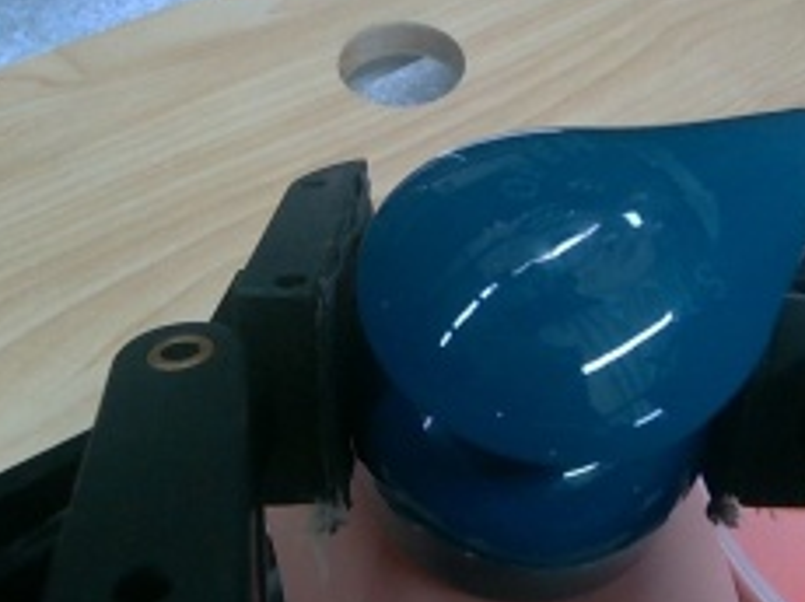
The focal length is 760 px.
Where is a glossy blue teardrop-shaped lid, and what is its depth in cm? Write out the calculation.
Position in the image: (582, 253)
Edges: (363, 312), (788, 277)
Size in the image = √((788 − 363)² + (312 − 277)²) = 426 px
Actual size ≈ 4.4 cm
Depth = focal length × actual size / size in the image = 760 × 4.4 / 426 = 7.8 cm
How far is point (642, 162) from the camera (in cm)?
8.1
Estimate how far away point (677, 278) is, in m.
0.073
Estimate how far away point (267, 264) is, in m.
0.082
